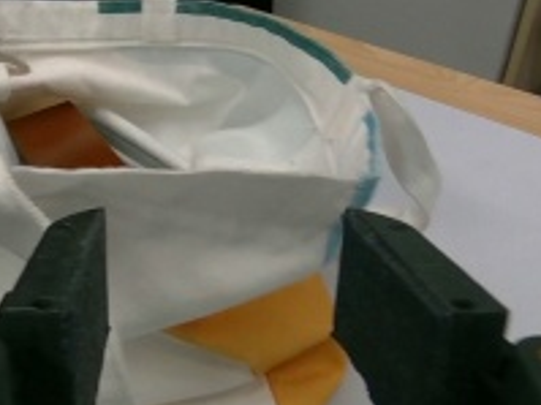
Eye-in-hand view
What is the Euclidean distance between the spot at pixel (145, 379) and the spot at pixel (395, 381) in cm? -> 18.6 cm.
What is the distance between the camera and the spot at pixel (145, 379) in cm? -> 24.9 cm.
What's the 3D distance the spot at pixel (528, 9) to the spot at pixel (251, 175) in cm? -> 143.5 cm.
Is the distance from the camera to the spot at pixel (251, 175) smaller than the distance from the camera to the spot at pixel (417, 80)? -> Yes.
